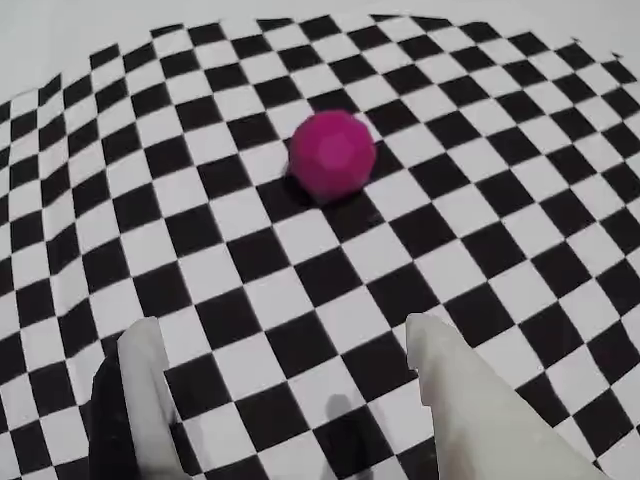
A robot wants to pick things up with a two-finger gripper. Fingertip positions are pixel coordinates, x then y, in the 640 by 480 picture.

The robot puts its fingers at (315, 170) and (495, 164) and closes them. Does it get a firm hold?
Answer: No

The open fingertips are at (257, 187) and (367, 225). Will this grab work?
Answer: No

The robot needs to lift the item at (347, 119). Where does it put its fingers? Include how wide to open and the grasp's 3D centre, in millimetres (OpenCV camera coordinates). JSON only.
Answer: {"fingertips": [[265, 175], [400, 167]], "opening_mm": 54, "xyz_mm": [-10, -26, 216]}

